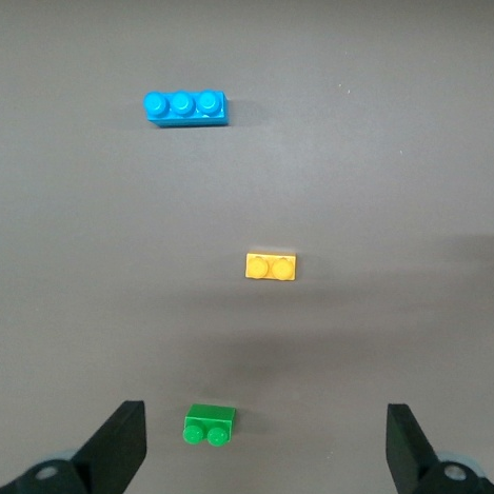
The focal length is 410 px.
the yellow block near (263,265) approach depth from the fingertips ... 35 centimeters
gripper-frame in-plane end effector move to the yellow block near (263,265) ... Left: 3 centimeters, up: 2 centimeters
